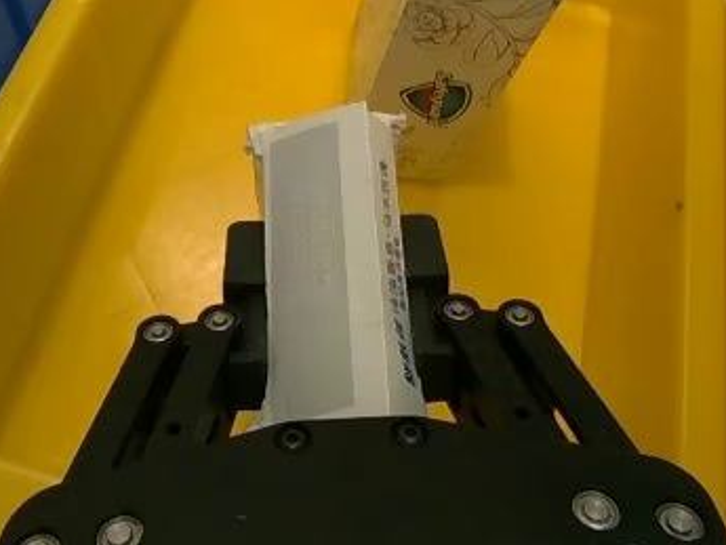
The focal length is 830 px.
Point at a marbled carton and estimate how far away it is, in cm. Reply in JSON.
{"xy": [335, 257], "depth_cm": 14.7}
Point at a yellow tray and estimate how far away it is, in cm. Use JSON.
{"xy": [43, 228], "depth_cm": 22.4}
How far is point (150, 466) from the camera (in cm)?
11.6
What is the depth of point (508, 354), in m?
0.144
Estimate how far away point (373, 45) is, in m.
0.237
